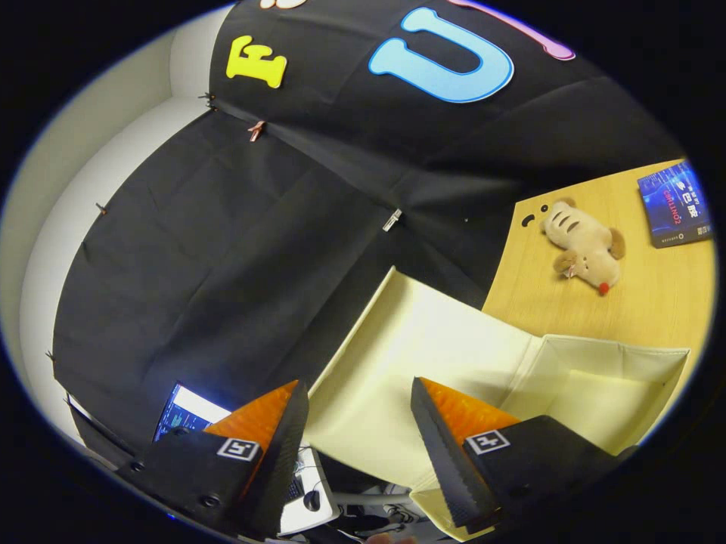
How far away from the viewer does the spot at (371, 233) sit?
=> 964 mm
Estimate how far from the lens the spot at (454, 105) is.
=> 497 mm
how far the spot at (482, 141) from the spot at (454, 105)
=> 154 mm
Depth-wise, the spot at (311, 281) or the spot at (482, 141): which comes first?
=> The spot at (482, 141)
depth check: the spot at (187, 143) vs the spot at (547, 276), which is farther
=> The spot at (187, 143)
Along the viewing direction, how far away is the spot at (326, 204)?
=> 939 mm
